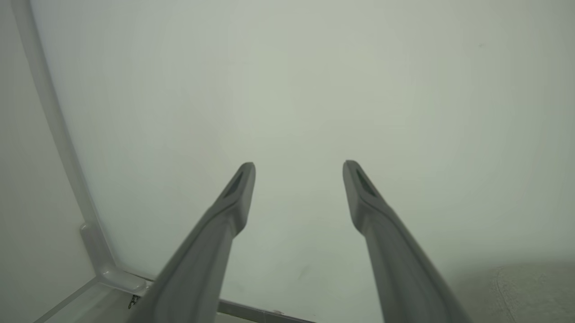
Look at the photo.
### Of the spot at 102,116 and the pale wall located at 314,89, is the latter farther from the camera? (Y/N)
N

